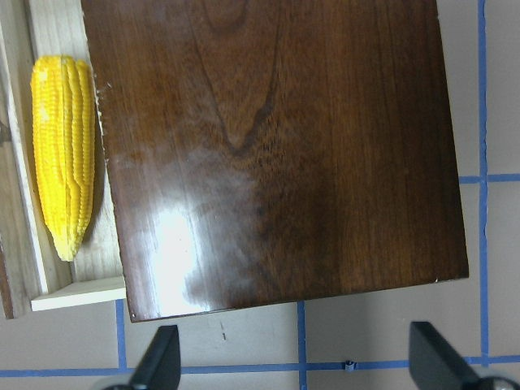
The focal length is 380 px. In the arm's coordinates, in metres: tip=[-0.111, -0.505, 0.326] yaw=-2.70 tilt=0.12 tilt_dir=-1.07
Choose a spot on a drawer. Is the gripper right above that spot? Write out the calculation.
Drawer: pixel (38, 282)
Going straight down, the gripper lands at: (281, 274)
Gap right in the picture ≈ -0.220 m
Gap up in the picture ≈ -0.016 m
Picture right, in the arm's axes = (cos(yaw), sin(yaw)) = (cos(-2.70), sin(-2.70)) = (-0.904, -0.427)
Picture up, in the arm's axes = (-sin(yaw), cos(yaw)) = (0.427, -0.904)
Move = gap right × picture right + gap up × picture up = -0.220 × (-0.904, -0.427) + (-0.016) × (0.427, -0.904) = (0.192, 0.108) m
Target = tip + move = (-0.111, -0.505) + (0.192, 0.108) = (0.081, -0.397) m
Length of the move = √(0.192² + 0.108²) = 0.220 m
Lined up (within 0.02 m)? 0.220 ≥ 0.02, so no
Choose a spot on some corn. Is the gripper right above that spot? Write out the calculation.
Corn: pixel (62, 80)
Going straight down, the gripper lands at: (281, 274)
Gap right in the picture ≈ -0.188 m
Gap up in the picture ≈ 0.163 m
Picture right, in the arm's axes = (cos(yaw), sin(yaw)) = (cos(-2.70), sin(-2.70)) = (-0.904, -0.427)
Picture up, in the arm's axes = (-sin(yaw), cos(yaw)) = (0.427, -0.904)
Move = gap right × picture right + gap up × picture up = -0.188 × (-0.904, -0.427) + 0.163 × (0.427, -0.904) = (0.240, -0.067) m
Target = tip + move = (-0.111, -0.505) + (0.240, -0.067) = (0.129, -0.572) m
Length of the move = √(0.240² + (-0.067)²) = 0.249 m
Lined up (within 0.02 m)? 0.249 ≥ 0.02, so no
